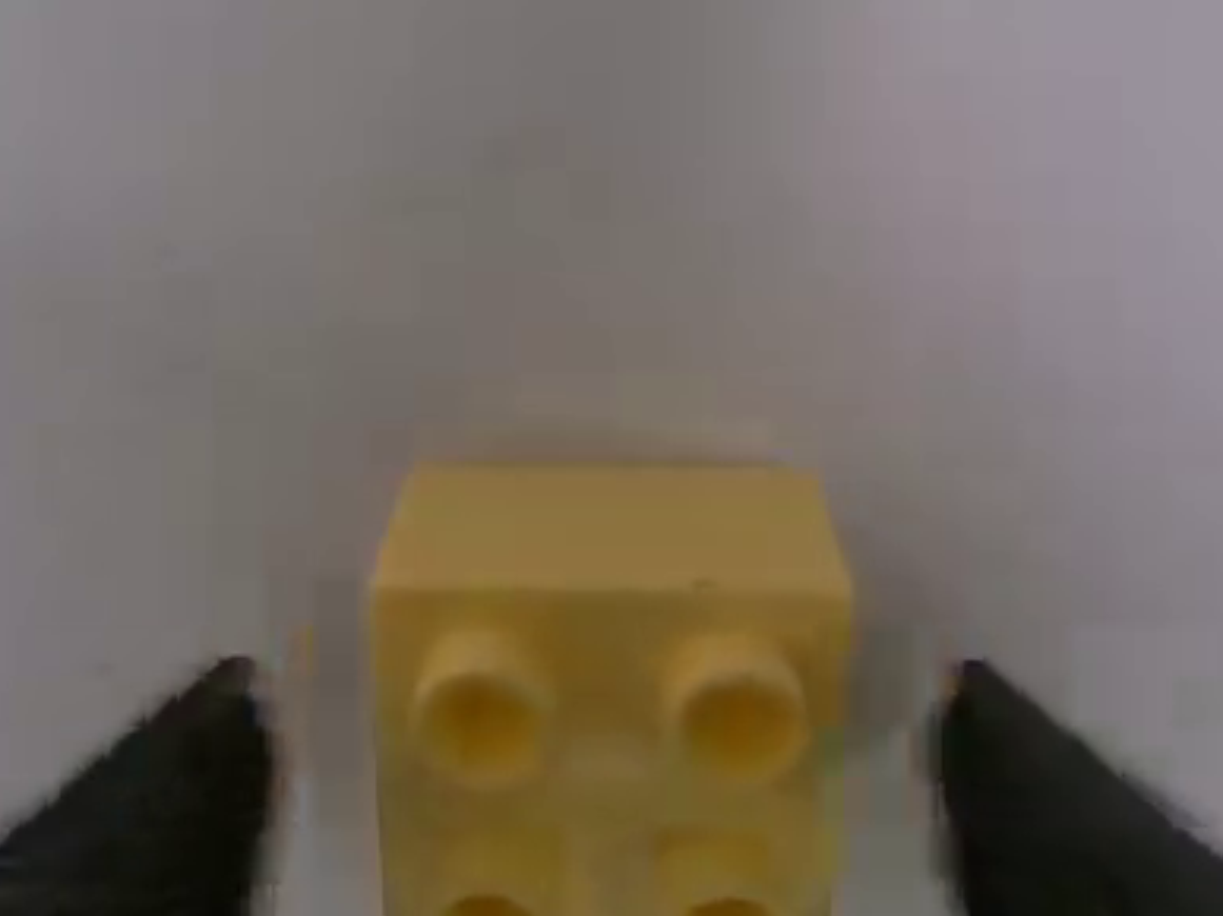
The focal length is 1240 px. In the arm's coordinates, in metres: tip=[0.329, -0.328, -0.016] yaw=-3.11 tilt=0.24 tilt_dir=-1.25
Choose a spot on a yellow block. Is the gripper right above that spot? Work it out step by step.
Yellow block: pixel (611, 649)
Where the gripper would land: (599, 731)
Gap right in the image ≈ 0.001 m
Gap up in the image ≈ 0.015 m
Image right, in the arm's axes = (cos(yaw), sin(yaw)) = (cos(-3.11), sin(-3.11)) = (-1.000, -0.032)
Image up, in the arm's axes = (-sin(yaw), cos(yaw)) = (0.032, -1.000)
Move = gap right × image right + gap up × image up = 0.001 × (-1.000, -0.032) + 0.015 × (0.032, -1.000) = (-0.001, -0.015) m
Goal = tip + move = (0.329, -0.328) + (-0.001, -0.015) = (0.328, -0.343) m
Length of the move = √((-0.001)² + (-0.015)²) = 0.015 m
Lined up (within 0.02 m)? 0.015 < 0.02, so yes
